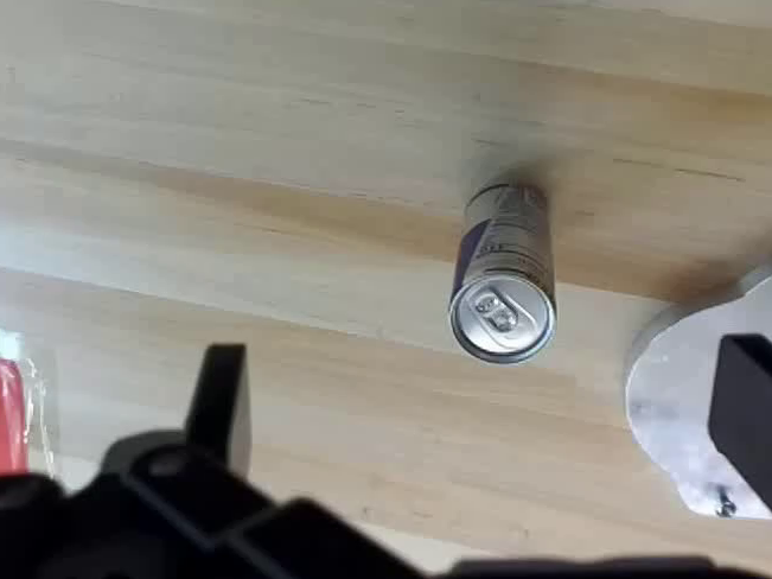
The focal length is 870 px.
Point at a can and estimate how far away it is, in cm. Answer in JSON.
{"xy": [502, 310], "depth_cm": 44.1}
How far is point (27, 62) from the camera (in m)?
0.584
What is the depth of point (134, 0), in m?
0.548
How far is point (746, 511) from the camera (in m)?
0.574
